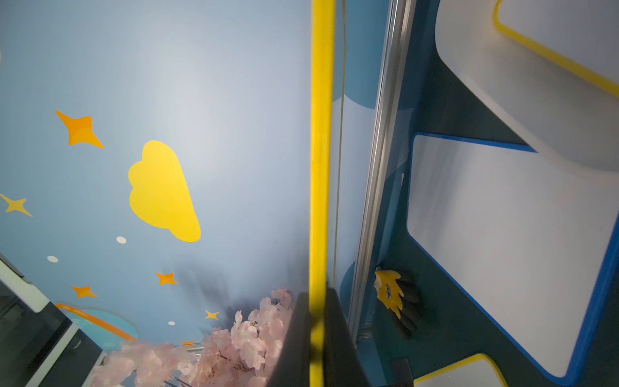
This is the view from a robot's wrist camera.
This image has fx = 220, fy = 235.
Comparing the spot at (374,333) with the spot at (263,227), the nearer to the camera is the spot at (263,227).
Comparing the spot at (255,189) with the spot at (325,222), the nearer to the camera is the spot at (325,222).
Comparing the spot at (174,256) with the spot at (200,325), the nearer to the camera is the spot at (174,256).
Between the spot at (200,325) and the spot at (263,227), the distance is 0.448 metres.
